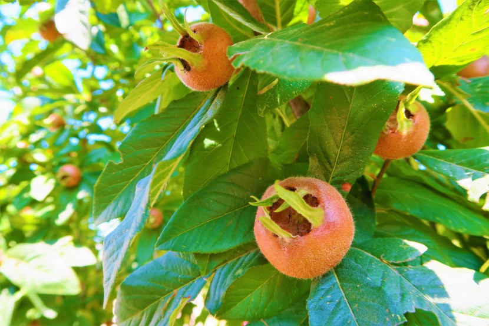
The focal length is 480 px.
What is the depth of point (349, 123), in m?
0.215
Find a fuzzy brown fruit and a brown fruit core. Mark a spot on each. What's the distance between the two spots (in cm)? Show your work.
Fuzzy brown fruit: at (308, 237), depth ≈ 18.0 cm
Brown fruit core: at (293, 216), depth ≈ 19.9 cm
Difference in the image plane ≈ 0.7 cm
Depth difference = 19.9 − 18.0 = 1.9 cm
Straight-line distance = √(difference in the image plane² + depth difference²) = √(0.7² + 1.9²) = 2.0 cm
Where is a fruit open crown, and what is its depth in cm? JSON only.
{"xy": [287, 203], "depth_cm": 17.9}
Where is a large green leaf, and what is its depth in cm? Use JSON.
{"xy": [151, 150], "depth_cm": 24.8}
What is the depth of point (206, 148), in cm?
24.3
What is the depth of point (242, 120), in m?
0.253
